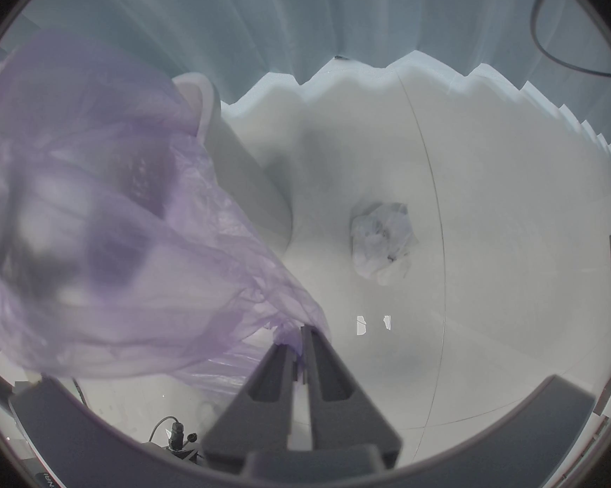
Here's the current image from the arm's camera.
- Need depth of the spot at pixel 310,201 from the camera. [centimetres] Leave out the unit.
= 32.2
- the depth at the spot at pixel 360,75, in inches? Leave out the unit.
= 13.1
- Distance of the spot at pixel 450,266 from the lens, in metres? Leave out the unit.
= 0.230
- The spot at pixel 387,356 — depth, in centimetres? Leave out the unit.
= 23.3
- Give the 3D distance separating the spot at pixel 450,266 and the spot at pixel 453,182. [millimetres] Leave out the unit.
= 152
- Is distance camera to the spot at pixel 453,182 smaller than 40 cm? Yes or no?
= yes
